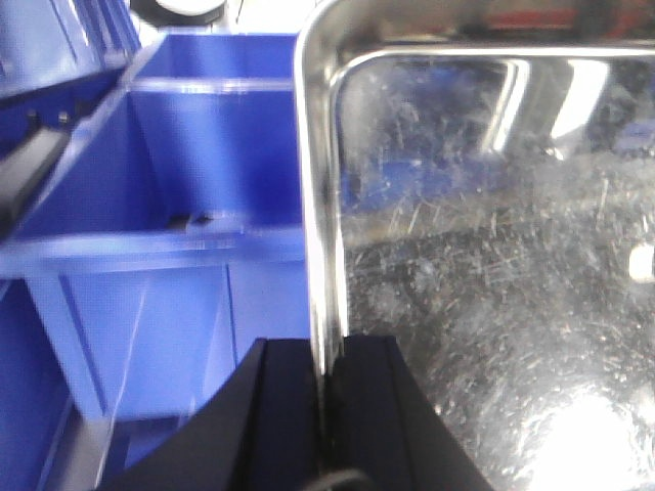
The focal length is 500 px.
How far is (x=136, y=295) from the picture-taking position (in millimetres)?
359

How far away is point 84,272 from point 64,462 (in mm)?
157

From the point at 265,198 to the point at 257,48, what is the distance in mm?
302

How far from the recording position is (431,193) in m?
0.187

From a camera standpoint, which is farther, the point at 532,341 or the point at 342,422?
the point at 532,341

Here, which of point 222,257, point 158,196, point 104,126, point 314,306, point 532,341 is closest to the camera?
point 314,306

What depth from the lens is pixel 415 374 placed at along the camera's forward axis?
16.7 cm

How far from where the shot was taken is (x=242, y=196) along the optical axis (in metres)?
0.726

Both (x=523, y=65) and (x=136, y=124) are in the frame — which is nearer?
(x=523, y=65)

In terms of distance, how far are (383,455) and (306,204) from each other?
0.092 meters

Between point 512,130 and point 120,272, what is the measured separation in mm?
262

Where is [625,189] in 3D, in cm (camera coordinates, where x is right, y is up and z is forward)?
(11.9, 1.3, 19.6)

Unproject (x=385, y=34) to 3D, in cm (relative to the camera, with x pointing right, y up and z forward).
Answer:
(2.5, 6.7, 18.1)

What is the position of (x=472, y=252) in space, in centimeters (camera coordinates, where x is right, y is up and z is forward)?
(5.7, -1.1, 18.3)

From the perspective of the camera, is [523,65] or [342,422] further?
[523,65]

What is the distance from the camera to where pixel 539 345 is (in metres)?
0.174

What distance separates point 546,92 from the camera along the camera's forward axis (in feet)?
0.638

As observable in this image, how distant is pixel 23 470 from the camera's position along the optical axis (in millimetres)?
356

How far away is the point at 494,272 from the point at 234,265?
203 mm

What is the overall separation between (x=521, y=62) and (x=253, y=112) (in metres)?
0.470

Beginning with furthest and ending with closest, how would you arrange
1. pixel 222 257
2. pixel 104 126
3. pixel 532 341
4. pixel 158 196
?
pixel 158 196, pixel 104 126, pixel 222 257, pixel 532 341

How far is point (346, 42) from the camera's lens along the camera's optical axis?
0.178 meters

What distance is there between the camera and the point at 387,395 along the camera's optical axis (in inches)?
3.65
